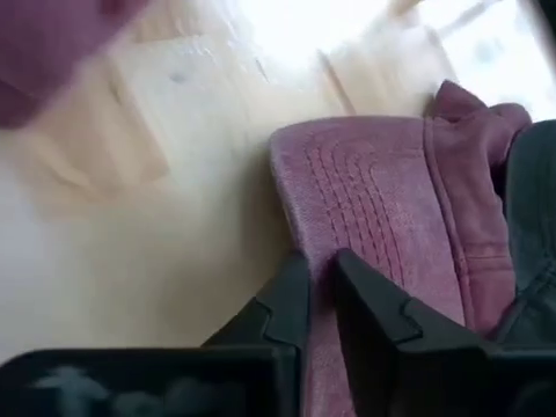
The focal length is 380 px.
### So how far away from us is the spot at pixel 425,31 in this picture?
22.1cm.

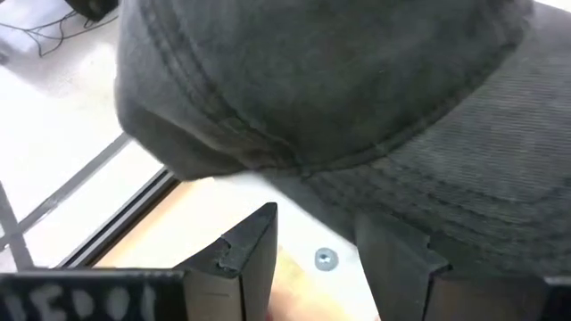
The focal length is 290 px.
### So how far away from us is the spot at pixel 123,192 in this picture?
127.4cm.

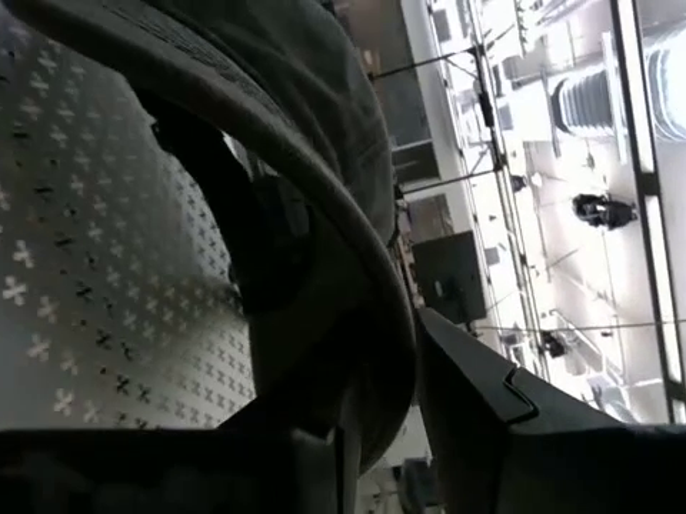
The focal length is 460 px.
### So how far away from us is the spot at pixel 5,353 in this picture?
11.5cm.

